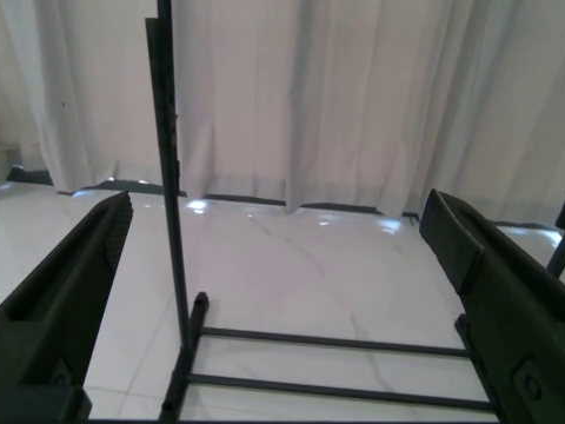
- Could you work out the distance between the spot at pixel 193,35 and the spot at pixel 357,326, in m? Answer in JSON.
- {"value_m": 1.068}
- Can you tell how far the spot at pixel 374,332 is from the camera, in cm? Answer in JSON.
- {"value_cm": 104.8}
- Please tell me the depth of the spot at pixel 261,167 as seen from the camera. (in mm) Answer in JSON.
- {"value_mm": 1537}
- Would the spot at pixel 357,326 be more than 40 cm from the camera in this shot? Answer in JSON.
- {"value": true}
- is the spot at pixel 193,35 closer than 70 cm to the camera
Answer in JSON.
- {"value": false}
